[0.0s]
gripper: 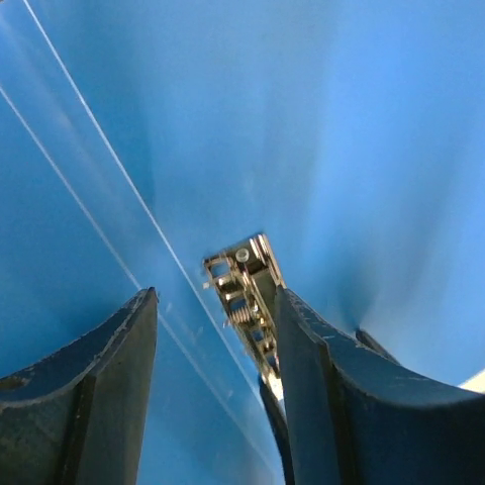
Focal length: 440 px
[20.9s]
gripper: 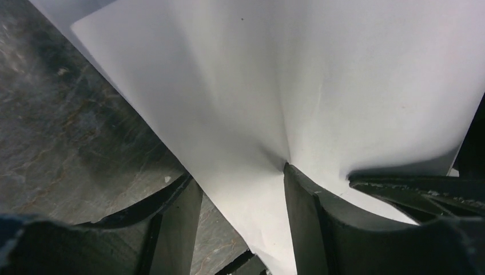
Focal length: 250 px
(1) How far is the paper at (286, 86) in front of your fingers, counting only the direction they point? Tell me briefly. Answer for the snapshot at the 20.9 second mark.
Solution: Estimated 0.9 inches.
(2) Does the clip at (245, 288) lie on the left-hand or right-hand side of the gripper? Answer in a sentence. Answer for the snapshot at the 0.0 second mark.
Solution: That's right.
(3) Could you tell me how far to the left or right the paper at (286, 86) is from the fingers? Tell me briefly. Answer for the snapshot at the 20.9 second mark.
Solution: Roughly 0.9 inches right.
